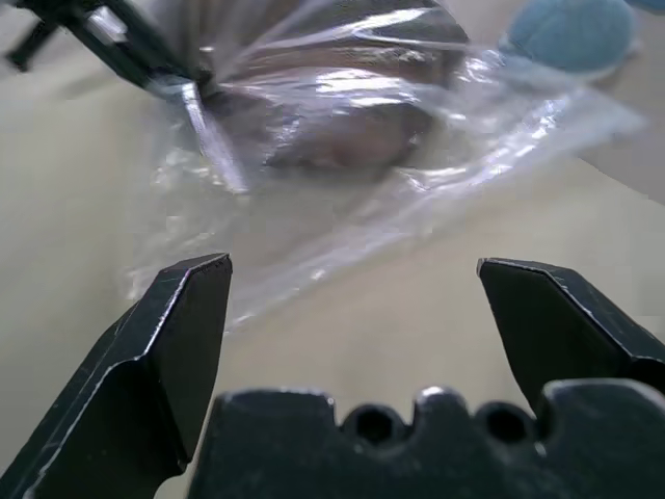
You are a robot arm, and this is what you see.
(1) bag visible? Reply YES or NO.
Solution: YES
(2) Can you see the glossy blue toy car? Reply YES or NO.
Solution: NO
